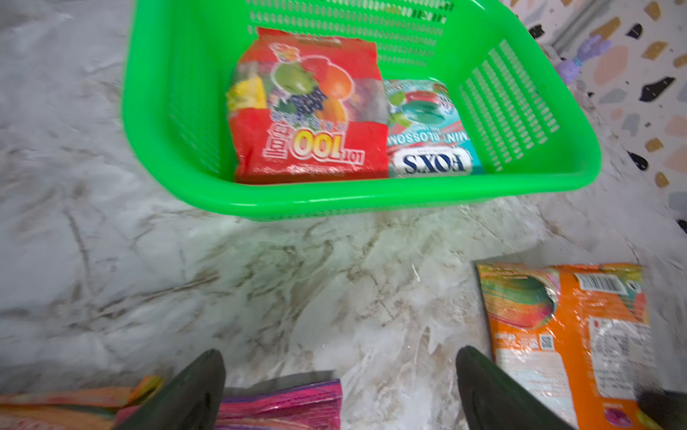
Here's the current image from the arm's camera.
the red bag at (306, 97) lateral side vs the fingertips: left
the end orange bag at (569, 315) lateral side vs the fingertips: right
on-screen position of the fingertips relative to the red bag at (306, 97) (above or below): below
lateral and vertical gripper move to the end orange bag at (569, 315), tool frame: 19.3 centimetres to the right, 6.8 centimetres down
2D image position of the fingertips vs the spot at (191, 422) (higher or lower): higher
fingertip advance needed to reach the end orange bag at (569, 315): 8.6 centimetres
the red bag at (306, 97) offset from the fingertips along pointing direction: 15.9 centimetres
